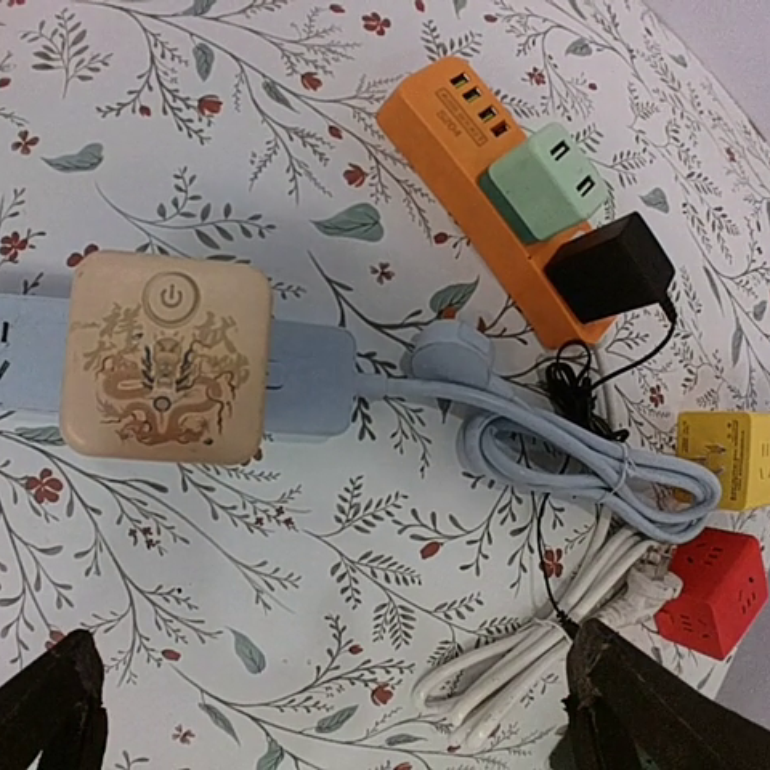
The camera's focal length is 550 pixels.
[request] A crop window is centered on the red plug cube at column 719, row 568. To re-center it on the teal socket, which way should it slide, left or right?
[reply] Left
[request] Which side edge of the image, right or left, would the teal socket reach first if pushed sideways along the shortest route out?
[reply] Right
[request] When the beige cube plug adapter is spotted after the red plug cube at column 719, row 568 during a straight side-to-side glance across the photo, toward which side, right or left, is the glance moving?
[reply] Left
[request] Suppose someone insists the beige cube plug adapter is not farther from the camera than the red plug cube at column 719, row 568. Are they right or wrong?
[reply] Right
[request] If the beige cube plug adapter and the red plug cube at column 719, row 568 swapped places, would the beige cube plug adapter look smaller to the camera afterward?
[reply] Yes
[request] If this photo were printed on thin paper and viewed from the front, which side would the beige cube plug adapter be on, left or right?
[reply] Left
